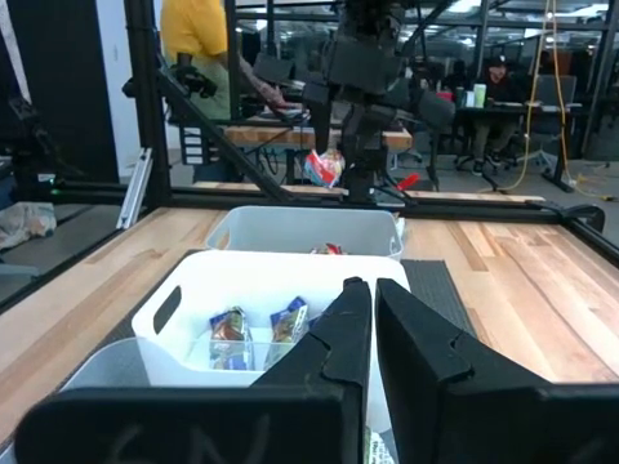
Relative to the camera, point (x=29, y=61) sits at a depth of 2.79 meters.
Point (x=204, y=279) sits 0.39 meters from the camera.
Relative to the camera, point (x=544, y=357) sits at a depth of 0.37 meters.
Relative to the camera, point (x=123, y=138) sits at a depth of 3.30 meters.
From the viewpoint of this photo, point (x=41, y=224) is 2.87 meters away.
Measured from the camera, point (x=561, y=32) is 3.74 meters away.
